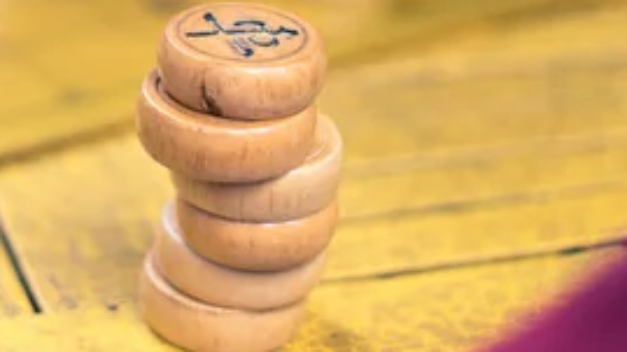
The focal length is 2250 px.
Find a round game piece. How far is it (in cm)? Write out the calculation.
Pixel: (220, 138)
Edges: (138, 127), (311, 150)
Span in pixels = sqrt((311 - 138)**2 + (150 - 127)**2) = 175 px
Physical span ~ 4.2 cm
Distance = focal length * physical span / span in pixels = 2250 * 4.2 / 175 = 54.0 cm
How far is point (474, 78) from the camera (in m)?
0.714
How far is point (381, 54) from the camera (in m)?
0.731
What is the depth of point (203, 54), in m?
0.542
